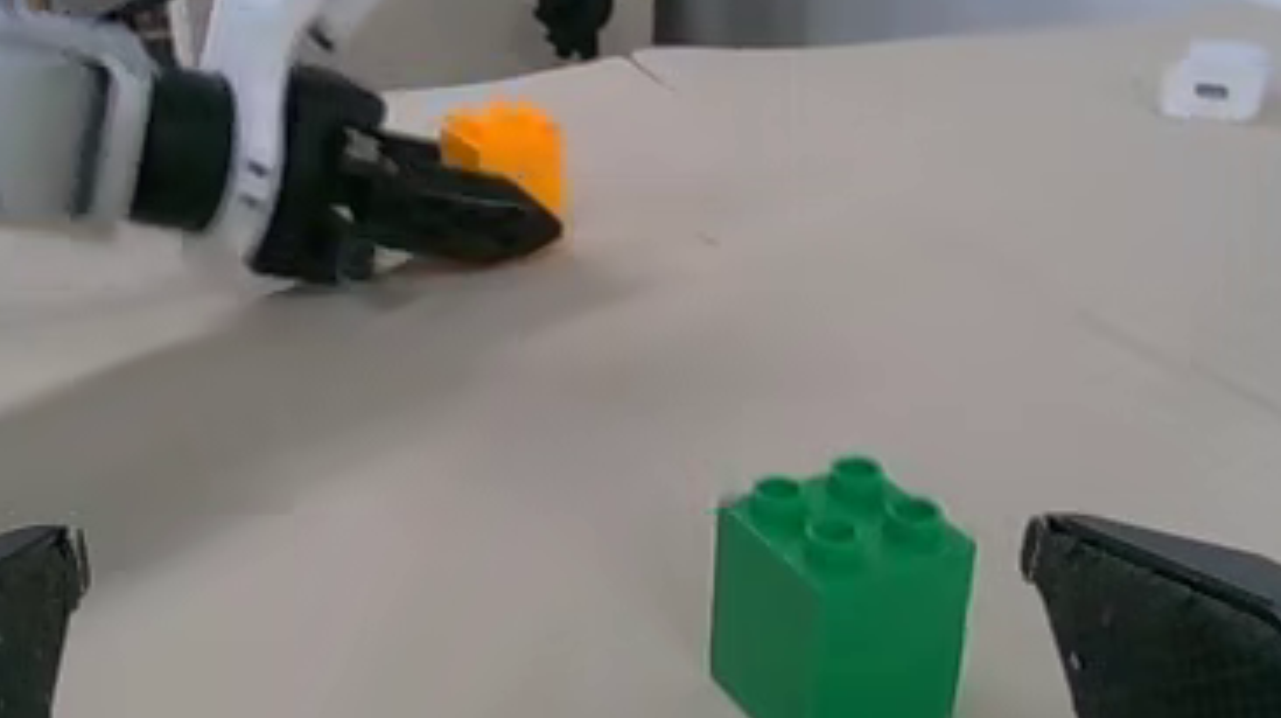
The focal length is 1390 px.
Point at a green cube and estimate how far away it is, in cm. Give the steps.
Position in the image: (841, 614)
Endpoints: (710, 606), (962, 619)
Apparent size = sqrt((962 - 710)^2 + (619 - 606)^2) = 252 px
Physical size ≈ 4.3 cm
Distance from the camera = focal length * physical size / apparent size = 1390 * 4.3 / 252 = 23.7 cm
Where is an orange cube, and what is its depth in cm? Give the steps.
Position in the image: (509, 155)
Endpoints: (450, 112), (565, 172)
Apparent size = sqrt((565 - 450)^2 + (172 - 112)^2) = 130 px
Physical size ≈ 4.4 cm
Distance from the camera = focal length * physical size / apparent size = 1390 * 4.4 / 130 = 47.0 cm
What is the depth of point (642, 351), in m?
0.39
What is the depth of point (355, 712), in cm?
25.5
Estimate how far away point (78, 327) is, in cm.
42.3
